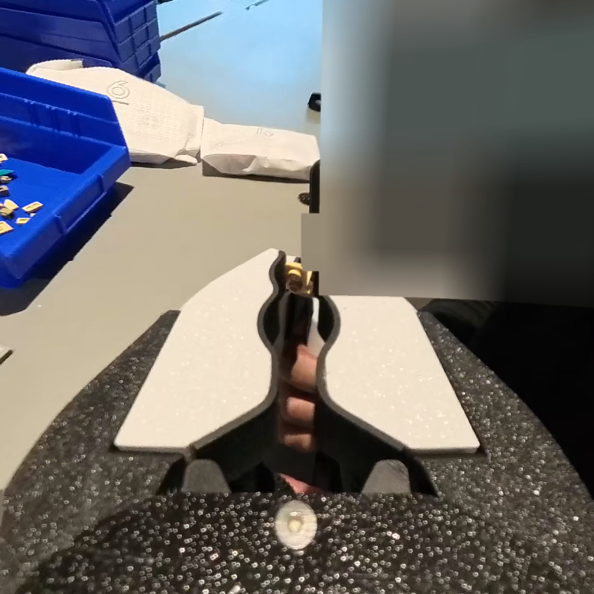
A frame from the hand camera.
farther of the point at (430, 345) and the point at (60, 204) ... The point at (60, 204)
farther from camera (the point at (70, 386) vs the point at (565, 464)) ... The point at (70, 386)
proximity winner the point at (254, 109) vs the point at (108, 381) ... The point at (108, 381)
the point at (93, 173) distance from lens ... 0.366m
